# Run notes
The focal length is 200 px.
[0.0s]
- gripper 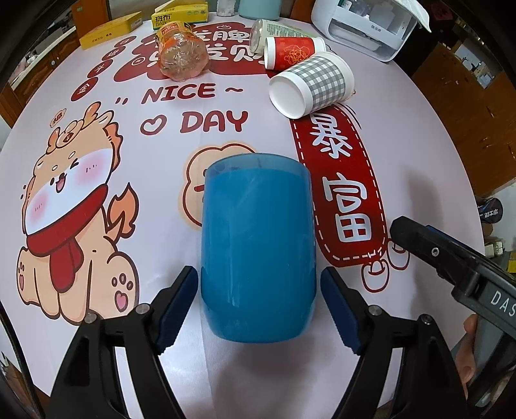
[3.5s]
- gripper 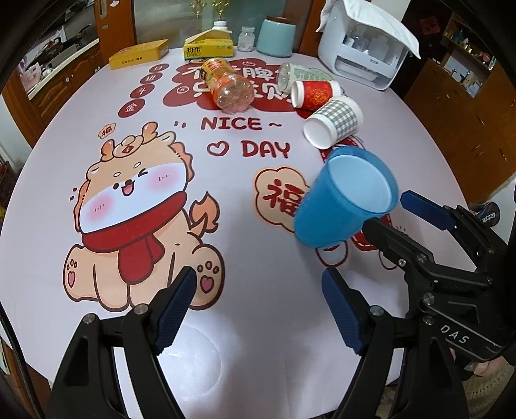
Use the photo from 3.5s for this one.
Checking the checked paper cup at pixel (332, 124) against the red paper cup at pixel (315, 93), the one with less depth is the checked paper cup.
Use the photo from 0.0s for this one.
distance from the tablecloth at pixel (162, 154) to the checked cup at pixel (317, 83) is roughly 0.165 m
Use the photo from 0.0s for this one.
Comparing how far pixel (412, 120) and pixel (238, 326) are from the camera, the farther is pixel (412, 120).
